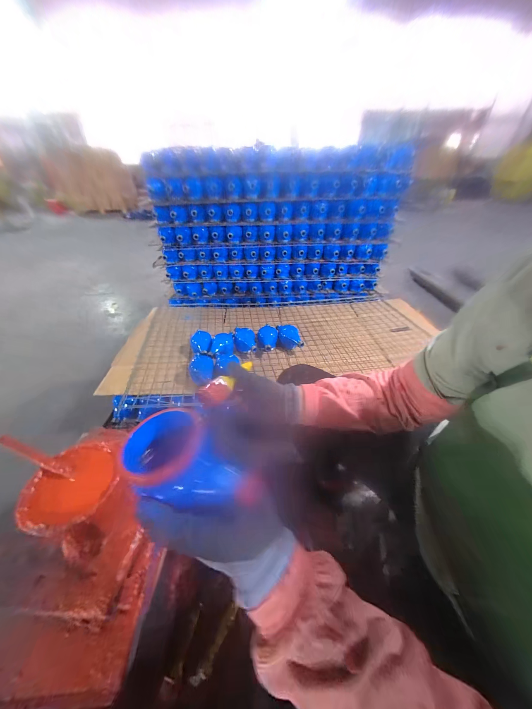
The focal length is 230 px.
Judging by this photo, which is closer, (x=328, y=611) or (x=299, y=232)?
(x=328, y=611)

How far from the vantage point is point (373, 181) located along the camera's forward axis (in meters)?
0.93

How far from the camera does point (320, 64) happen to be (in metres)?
0.58

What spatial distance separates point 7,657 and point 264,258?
1268 mm

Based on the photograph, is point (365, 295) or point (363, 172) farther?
point (365, 295)

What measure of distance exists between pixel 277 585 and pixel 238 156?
1.17 meters

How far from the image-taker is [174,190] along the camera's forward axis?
0.94 metres

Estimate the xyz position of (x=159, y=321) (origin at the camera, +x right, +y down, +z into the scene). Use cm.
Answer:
(-48.9, -15.3, 106.3)

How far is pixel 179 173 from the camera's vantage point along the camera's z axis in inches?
37.94

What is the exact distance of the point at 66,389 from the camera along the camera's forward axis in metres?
1.17

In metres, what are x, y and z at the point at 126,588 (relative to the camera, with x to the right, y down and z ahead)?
(-0.206, 0.346, 0.341)

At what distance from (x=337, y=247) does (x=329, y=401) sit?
96.0cm

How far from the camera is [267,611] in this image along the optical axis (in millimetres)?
185

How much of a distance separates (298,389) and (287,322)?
2.478 ft

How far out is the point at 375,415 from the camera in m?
0.37

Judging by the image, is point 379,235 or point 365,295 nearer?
point 379,235

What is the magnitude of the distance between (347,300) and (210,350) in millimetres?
808

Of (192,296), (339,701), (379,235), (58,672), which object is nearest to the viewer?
(339,701)

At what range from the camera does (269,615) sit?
18.4 centimetres

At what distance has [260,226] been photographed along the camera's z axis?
1.09 meters

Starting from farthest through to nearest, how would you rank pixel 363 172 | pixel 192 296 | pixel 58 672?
pixel 192 296 → pixel 363 172 → pixel 58 672

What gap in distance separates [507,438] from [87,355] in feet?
5.45

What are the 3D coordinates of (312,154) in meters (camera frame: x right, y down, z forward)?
(0.172, -0.747, 0.865)
